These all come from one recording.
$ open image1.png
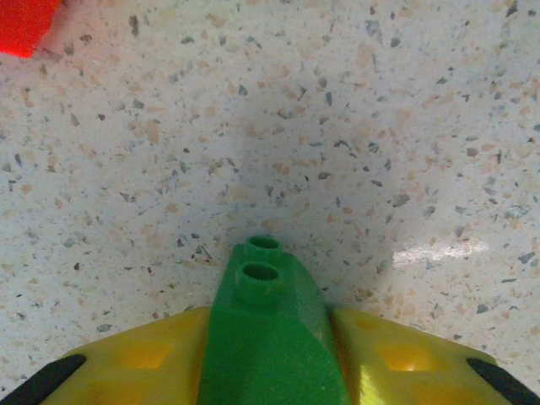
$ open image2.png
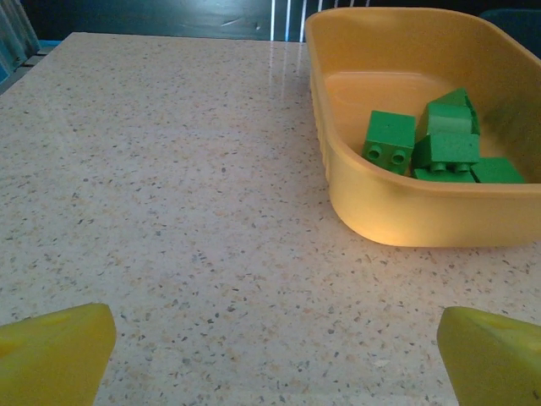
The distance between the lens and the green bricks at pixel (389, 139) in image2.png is 0.220 metres.
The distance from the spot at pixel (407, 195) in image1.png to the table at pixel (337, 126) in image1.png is 0.025 metres.
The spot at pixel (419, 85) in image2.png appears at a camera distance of 0.332 metres.
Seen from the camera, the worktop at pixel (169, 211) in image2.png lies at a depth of 0.217 metres.
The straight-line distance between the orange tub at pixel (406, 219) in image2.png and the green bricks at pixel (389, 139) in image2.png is 0.072 metres.
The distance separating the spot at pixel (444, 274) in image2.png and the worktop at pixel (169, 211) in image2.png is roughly 0.175 metres.
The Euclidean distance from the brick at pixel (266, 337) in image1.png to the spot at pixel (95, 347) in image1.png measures 0.035 metres.
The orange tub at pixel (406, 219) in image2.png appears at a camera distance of 0.170 metres.
